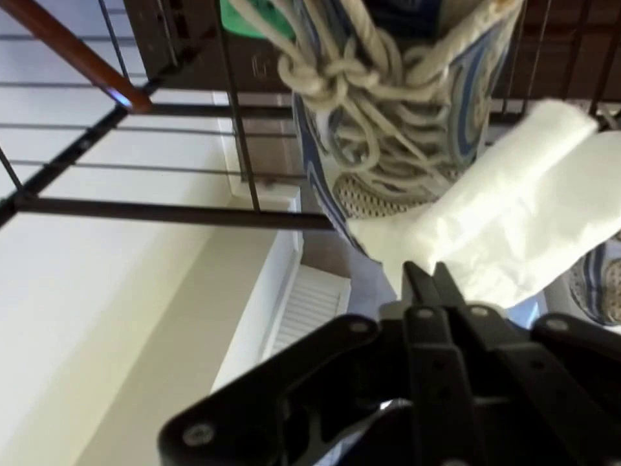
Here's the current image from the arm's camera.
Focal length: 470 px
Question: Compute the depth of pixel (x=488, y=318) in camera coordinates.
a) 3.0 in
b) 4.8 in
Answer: b

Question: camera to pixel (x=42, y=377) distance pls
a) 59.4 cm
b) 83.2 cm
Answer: b

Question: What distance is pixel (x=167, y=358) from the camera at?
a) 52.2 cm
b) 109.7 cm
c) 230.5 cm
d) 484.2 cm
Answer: b

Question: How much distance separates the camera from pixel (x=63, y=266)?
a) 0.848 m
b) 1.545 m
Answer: a

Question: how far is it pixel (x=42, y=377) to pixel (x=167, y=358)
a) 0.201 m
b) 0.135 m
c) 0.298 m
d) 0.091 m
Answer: c

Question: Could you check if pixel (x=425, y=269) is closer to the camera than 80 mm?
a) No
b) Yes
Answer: a

